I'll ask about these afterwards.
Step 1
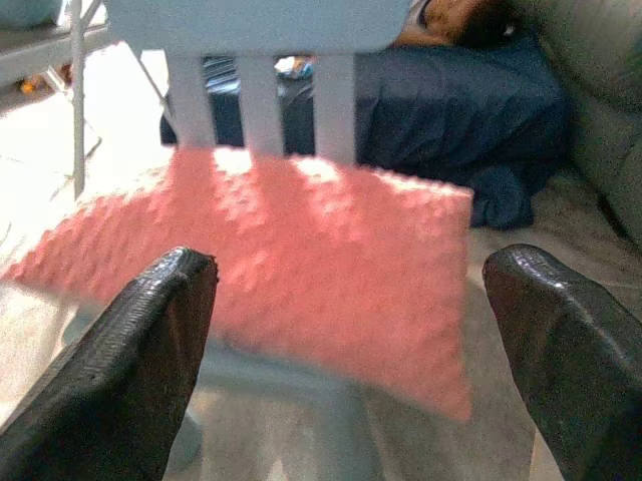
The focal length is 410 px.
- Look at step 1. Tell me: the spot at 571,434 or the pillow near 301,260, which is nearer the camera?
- I'd say the spot at 571,434.
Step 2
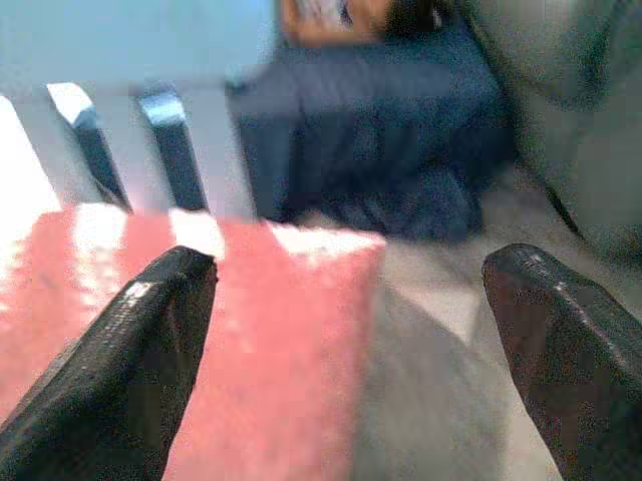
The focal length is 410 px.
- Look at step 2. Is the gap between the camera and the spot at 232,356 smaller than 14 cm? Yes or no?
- no
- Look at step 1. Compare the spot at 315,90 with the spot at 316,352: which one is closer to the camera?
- The spot at 316,352, I think.
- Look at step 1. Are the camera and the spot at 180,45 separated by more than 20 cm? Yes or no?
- yes
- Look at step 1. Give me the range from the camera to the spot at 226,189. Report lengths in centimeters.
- Depth: 40 cm.
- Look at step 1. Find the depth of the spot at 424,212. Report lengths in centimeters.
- Around 39 cm.
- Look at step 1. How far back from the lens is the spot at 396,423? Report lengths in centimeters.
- The camera is 61 cm from the spot at 396,423.
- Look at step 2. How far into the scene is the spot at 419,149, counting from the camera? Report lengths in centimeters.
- It's about 80 cm away.
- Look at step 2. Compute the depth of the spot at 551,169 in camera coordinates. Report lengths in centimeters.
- Estimated at 76 cm.
